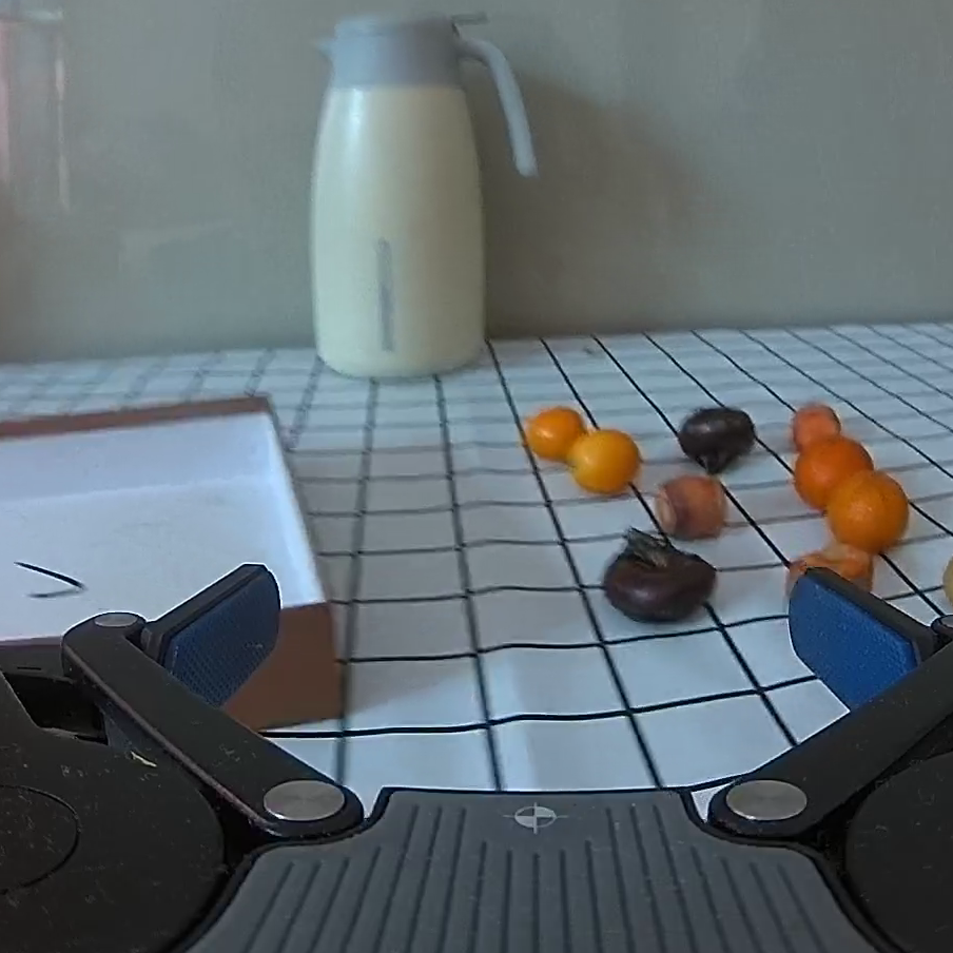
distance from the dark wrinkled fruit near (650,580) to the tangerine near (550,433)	15.6 cm
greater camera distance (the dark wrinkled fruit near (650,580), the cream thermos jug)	The cream thermos jug
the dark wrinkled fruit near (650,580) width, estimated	3.9 cm
